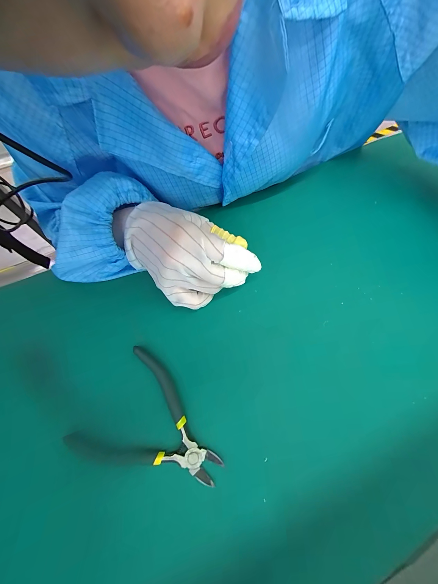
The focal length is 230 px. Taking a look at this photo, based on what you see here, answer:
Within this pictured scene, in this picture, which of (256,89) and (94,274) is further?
(94,274)

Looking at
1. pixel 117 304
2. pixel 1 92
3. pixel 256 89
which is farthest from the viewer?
pixel 117 304

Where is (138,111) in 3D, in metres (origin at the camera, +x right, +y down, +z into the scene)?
(-0.062, -0.140, 0.179)

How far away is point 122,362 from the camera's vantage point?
55.8 centimetres

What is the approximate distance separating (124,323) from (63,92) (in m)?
0.516

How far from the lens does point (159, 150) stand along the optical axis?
207 millimetres

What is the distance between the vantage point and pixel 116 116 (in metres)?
0.185

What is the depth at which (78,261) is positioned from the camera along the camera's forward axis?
0.223 metres

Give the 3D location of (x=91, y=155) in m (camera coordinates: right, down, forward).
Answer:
(-0.135, -0.144, 0.244)

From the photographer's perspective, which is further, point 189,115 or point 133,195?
point 133,195

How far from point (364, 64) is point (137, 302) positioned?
0.642 metres

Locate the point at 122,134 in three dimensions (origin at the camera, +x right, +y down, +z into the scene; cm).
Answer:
(-8.1, -13.3, 19.5)

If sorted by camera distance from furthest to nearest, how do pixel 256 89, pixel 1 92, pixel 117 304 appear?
pixel 117 304
pixel 1 92
pixel 256 89

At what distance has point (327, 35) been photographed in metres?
0.165

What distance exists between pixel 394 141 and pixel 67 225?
0.436m

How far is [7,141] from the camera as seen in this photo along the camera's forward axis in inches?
6.55

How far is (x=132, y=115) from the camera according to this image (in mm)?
183

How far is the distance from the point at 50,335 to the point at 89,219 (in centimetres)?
29.5

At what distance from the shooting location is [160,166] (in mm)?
222

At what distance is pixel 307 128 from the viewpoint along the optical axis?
0.219m

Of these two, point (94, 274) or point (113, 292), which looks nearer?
point (94, 274)

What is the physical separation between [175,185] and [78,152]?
10.2cm
